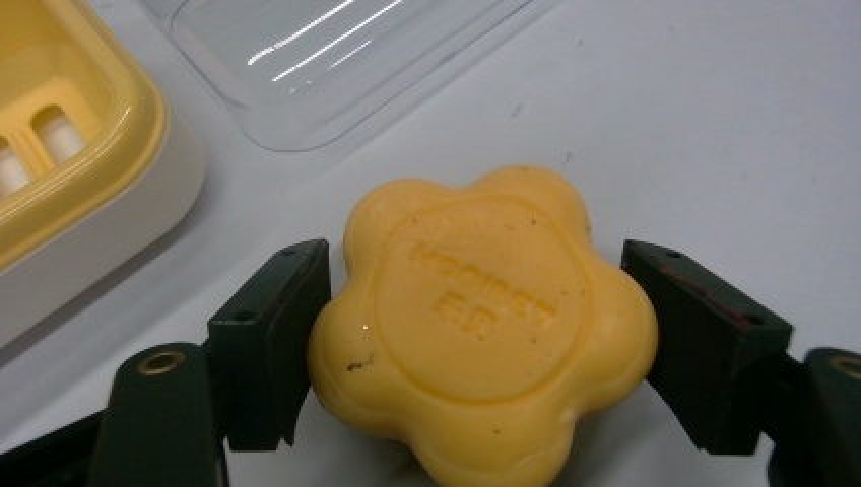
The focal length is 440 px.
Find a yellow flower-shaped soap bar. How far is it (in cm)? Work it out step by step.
Location: (486, 331)
Edge pixels: (346, 230), (610, 401)
Size in pixels = sqrt((610 - 346)^2 + (401 - 230)^2) = 315 px
Physical size: about 5.0 cm
Distance = focal length * physical size / size in pixels = 440 * 5.0 / 315 = 7.0 cm
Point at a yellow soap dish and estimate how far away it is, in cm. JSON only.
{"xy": [100, 157], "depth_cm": 9.3}
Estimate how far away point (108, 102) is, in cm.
10.4
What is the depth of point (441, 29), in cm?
15.1
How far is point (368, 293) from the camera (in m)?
0.068
